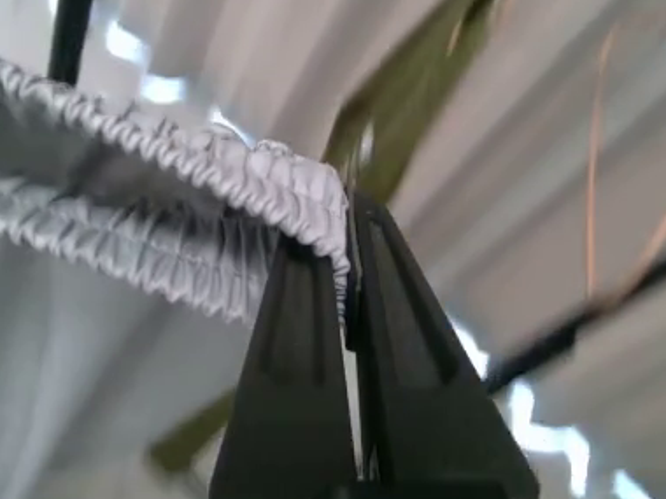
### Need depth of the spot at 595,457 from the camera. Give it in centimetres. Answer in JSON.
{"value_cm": 154.8}

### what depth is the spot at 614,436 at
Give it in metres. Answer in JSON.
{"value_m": 1.508}

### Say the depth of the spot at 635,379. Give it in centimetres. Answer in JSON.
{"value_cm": 140.3}

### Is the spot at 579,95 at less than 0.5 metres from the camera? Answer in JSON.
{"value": false}

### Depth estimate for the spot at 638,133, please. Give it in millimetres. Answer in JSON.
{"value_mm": 1113}

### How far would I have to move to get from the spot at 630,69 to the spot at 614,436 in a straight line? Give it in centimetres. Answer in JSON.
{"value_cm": 93.9}

